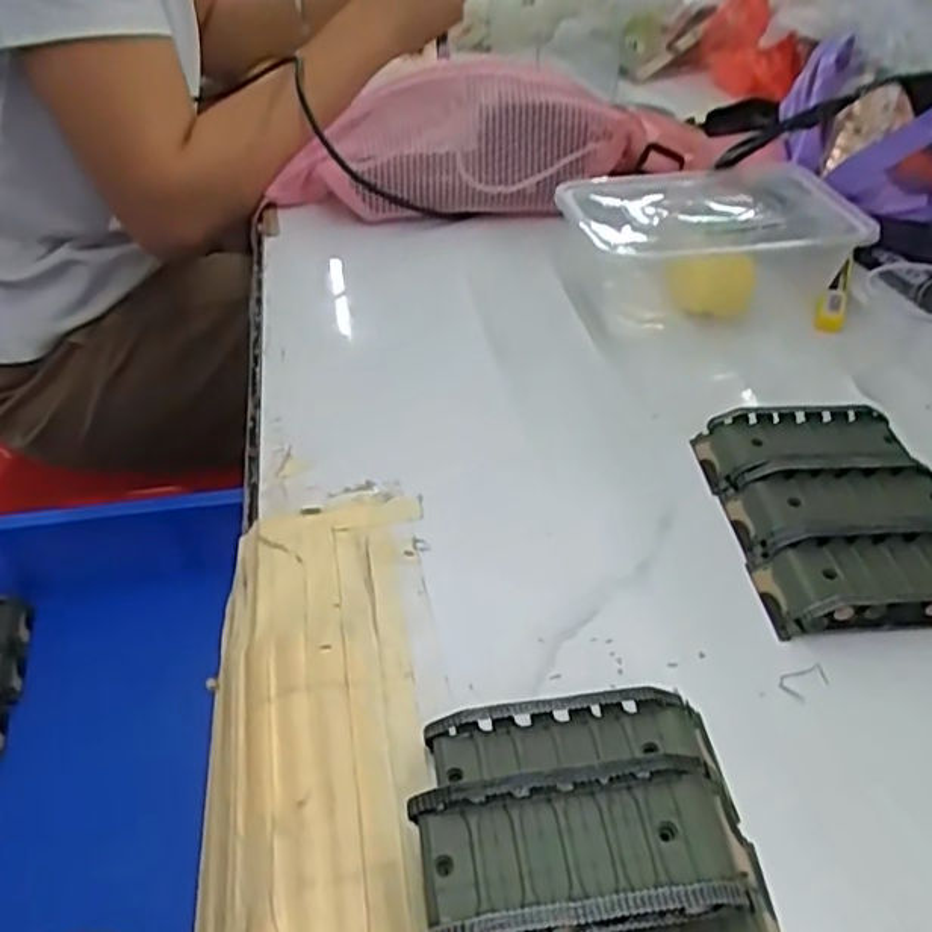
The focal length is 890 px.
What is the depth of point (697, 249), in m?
0.52
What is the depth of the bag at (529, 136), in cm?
65.4
